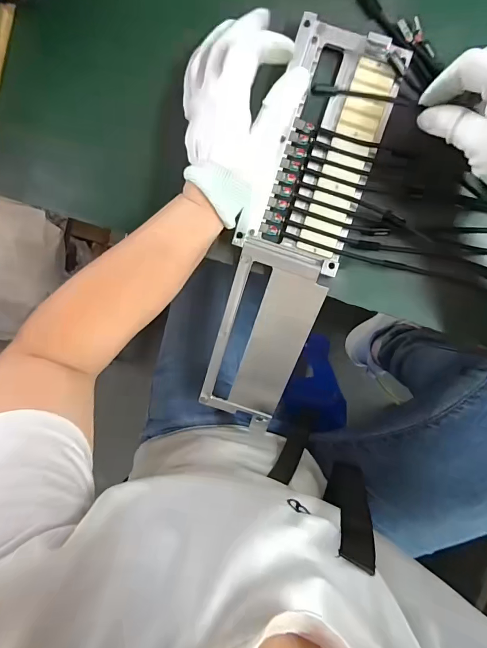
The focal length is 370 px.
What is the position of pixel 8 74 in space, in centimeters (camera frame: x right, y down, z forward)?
(-21.8, -23.2, 34.3)

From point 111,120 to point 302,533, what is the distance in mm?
486

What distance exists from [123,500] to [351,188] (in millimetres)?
313

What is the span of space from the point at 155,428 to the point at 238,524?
0.310m

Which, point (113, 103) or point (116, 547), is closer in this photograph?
point (116, 547)

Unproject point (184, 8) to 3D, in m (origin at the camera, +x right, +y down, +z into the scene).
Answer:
(-0.076, -0.403, 0.472)

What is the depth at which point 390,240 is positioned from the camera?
33.7 centimetres

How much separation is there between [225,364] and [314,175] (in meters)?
0.210

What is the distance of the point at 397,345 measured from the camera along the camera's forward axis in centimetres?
62.7

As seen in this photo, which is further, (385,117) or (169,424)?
(169,424)

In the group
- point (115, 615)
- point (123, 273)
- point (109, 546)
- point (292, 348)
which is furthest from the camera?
point (292, 348)

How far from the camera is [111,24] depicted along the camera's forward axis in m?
0.419

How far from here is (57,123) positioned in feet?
1.287

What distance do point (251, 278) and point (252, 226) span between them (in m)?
0.048

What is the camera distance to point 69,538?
7.31 inches

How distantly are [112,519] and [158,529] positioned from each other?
0.096ft

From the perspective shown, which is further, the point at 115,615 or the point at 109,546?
the point at 109,546

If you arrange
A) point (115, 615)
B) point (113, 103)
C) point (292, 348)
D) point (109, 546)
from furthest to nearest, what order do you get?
point (113, 103) → point (292, 348) → point (109, 546) → point (115, 615)

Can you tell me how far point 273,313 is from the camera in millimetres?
363

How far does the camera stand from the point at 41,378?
0.310m

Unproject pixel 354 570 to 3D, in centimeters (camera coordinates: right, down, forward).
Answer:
(7.3, 16.3, 23.8)

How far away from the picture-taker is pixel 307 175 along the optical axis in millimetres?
335

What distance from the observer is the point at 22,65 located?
35.2 cm
